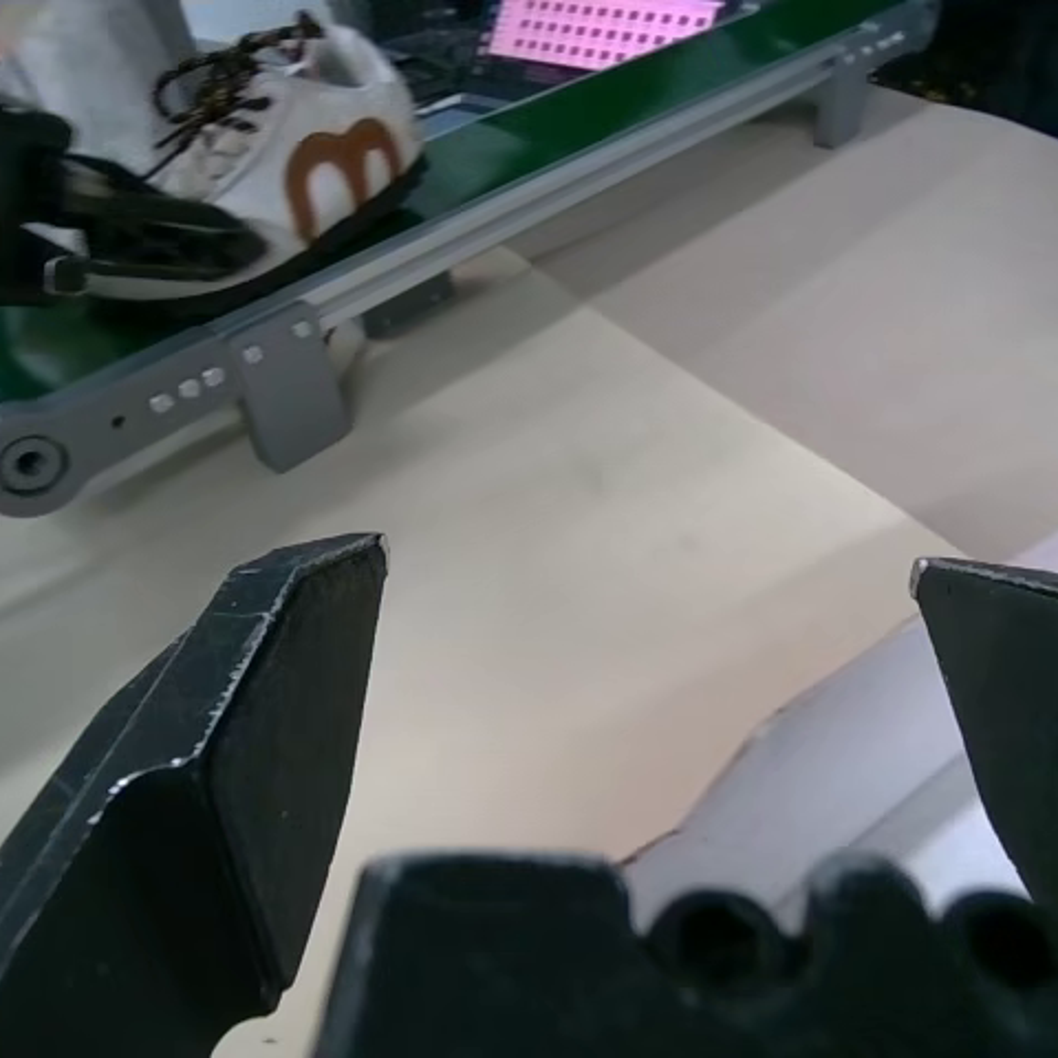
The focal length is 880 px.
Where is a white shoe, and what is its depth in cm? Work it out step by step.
Pixel: (300, 142)
Opposite edges: (193, 60), (286, 281)
Span in pixels = √((286 - 193)² + (281 - 60)²) = 240 px
Physical span ≈ 9.7 cm
Depth = focal length · physical span / span in pixels = 880 · 9.7 / 240 = 35.6 cm
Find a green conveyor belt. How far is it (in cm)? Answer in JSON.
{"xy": [12, 353], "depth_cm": 30.5}
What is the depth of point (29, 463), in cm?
27.9
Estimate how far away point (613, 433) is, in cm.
36.9
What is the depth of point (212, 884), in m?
0.061
